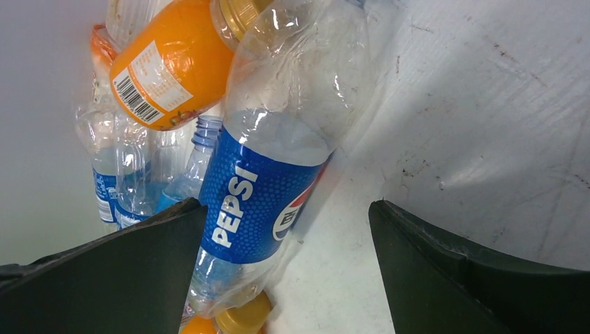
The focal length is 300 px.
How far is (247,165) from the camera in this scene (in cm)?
14.2

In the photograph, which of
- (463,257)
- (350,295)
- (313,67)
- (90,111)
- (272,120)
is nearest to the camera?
(463,257)

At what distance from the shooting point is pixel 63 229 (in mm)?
502

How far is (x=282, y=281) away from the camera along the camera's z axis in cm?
22.9

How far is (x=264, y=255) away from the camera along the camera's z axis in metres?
0.18

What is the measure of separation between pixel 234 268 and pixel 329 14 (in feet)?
0.49

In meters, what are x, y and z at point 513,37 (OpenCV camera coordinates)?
(0.077, -0.045, 0.105)

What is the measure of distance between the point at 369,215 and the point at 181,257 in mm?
95

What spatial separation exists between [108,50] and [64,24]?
3.9cm

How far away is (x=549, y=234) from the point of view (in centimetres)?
10.8

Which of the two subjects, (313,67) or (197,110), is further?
(197,110)

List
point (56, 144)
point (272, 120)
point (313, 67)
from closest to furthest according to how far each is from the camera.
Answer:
point (272, 120), point (313, 67), point (56, 144)

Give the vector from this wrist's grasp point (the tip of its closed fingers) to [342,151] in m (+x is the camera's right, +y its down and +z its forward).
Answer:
(0.030, -0.027, 0.017)

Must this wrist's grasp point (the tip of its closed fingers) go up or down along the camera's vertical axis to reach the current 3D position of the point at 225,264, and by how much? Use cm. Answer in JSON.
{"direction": "down", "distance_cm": 3.9}

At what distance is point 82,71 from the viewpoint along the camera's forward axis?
0.32 m

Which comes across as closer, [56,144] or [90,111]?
[90,111]

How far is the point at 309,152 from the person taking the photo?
145mm

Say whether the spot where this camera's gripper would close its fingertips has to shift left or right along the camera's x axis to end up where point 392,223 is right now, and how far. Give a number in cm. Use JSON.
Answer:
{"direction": "right", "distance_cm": 4.2}

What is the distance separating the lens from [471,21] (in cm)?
11.2

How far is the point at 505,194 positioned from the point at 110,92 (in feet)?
1.10

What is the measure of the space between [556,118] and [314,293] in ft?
0.54

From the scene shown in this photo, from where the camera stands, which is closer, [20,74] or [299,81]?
[299,81]

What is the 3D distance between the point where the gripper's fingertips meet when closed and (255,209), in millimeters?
17

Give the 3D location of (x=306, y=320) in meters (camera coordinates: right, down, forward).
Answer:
(0.010, 0.111, 0.218)

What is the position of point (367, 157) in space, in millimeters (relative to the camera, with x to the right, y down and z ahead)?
(38, -5, 156)

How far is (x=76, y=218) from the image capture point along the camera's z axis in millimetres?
501

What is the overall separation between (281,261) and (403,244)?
13.5 centimetres
